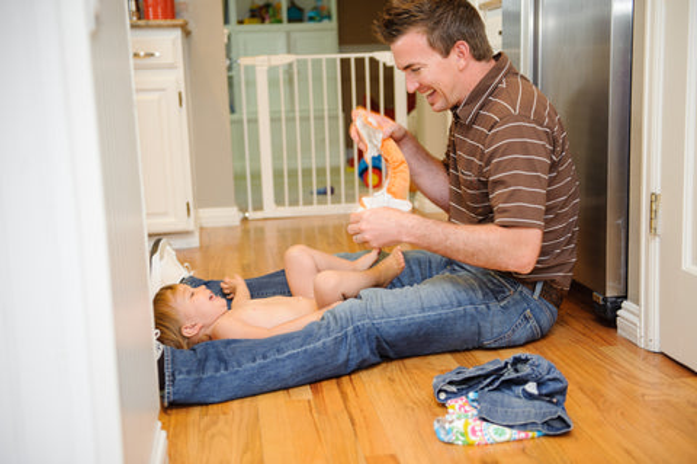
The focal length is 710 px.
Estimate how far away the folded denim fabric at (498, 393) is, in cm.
134.6
